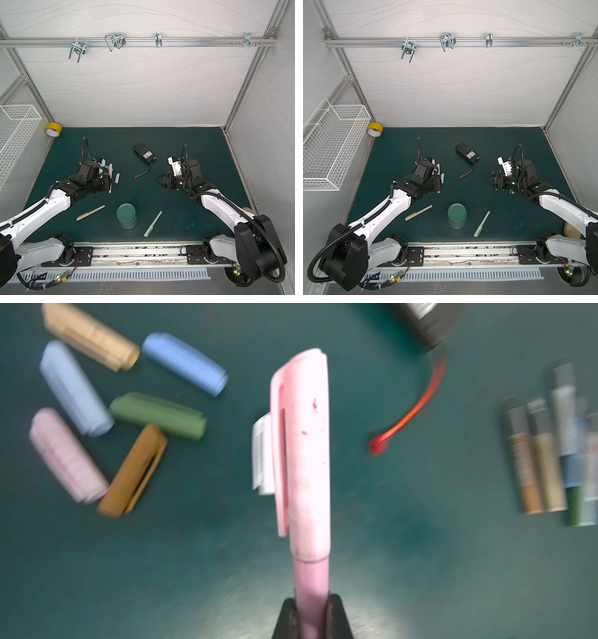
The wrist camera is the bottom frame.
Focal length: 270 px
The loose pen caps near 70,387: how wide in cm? 2.4 cm
